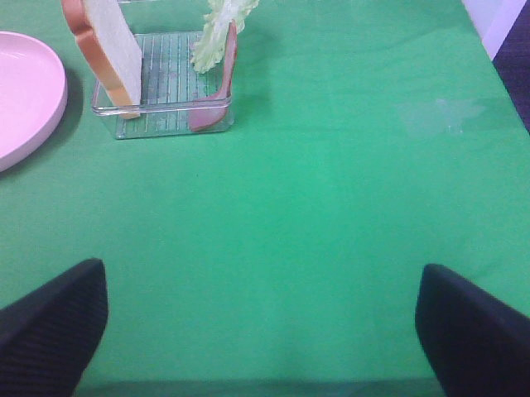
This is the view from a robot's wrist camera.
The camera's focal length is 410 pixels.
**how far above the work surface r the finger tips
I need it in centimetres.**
20.7 cm

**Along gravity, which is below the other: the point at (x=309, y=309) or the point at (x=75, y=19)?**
the point at (x=309, y=309)

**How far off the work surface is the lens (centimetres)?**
32.4 cm

